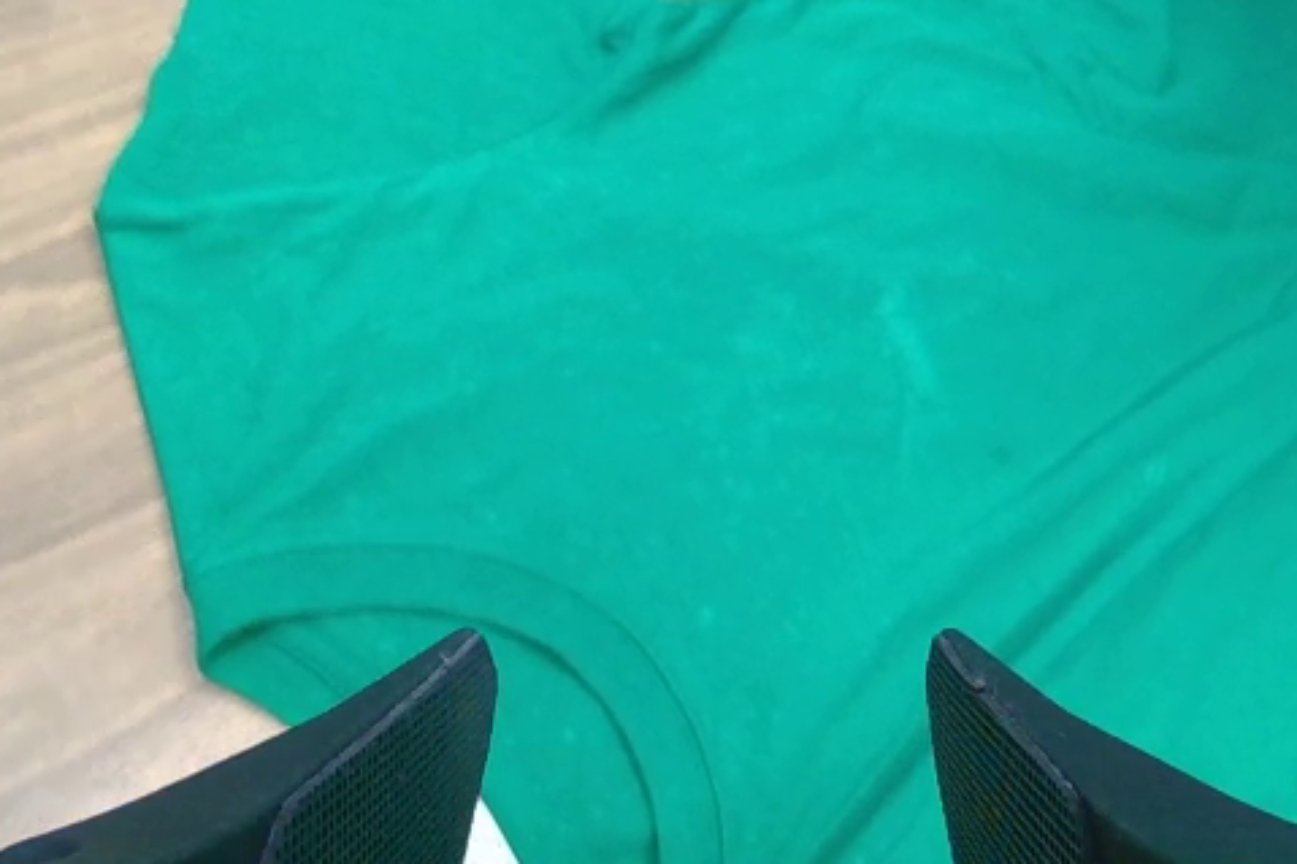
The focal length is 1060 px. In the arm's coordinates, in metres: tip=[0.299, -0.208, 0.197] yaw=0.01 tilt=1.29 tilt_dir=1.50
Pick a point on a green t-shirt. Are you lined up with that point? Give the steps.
Green t-shirt: at (1046, 299)
Going straight down, the gripper lands at: (570, 823)
Offset right in the picture ~ 0.176 m
Offset up in the picture ~ 0.208 m
Picture right, in the arm's axes = (cos(yaw), sin(yaw)) = (cos(0.01), sin(0.01)) = (1.000, 0.010)
Picture up, in the arm's axes = (-sin(yaw), cos(yaw)) = (-0.010, 1.000)
Move = offset right * picture right + offset up * picture up = 0.176 * (1.000, 0.010) + 0.208 * (-0.010, 1.000) = (0.174, 0.210) m
Goal = tip + move = (0.299, -0.208) + (0.174, 0.210) = (0.473, 0.002) m
Length of the move = sqrt(0.174**2 + 0.210**2) = 0.273 m
Lined up (within 0.02 m)? 0.273 >= 0.02, so no
